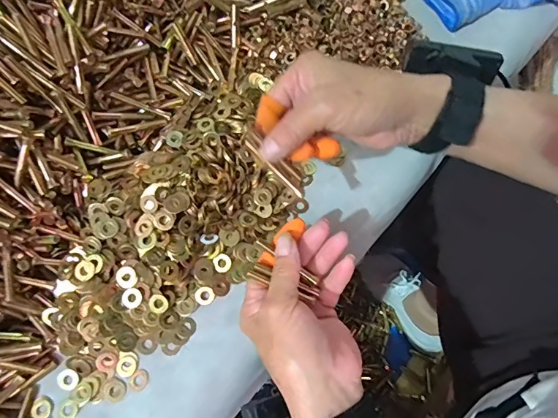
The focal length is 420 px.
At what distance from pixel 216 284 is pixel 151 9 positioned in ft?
0.94

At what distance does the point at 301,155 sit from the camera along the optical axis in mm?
310

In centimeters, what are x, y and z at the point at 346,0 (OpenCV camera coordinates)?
(7.5, -23.2, 46.6)

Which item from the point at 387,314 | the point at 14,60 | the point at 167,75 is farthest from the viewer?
the point at 387,314

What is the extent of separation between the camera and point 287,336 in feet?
0.89

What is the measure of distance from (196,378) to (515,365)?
1.091 feet

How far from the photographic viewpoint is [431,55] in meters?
0.32

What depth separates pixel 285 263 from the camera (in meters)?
0.31

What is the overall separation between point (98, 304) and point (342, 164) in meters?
0.26

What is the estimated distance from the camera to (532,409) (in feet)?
1.09

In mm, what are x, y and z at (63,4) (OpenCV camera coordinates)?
(-191, -182, 377)

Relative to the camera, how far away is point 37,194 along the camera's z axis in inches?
13.70

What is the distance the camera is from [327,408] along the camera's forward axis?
26.5 centimetres

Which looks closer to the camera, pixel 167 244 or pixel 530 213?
pixel 167 244

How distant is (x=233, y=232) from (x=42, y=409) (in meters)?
0.21

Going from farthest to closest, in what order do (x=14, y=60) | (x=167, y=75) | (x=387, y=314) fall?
(x=387, y=314)
(x=167, y=75)
(x=14, y=60)

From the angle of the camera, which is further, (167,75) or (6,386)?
(167,75)

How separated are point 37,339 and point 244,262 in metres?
0.18

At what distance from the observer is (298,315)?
283 millimetres

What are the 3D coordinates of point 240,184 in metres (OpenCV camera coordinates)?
(-0.035, -0.023, 0.393)

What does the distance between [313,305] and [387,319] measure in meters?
0.56

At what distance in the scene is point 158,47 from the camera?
0.43m

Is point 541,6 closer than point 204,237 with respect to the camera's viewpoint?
No
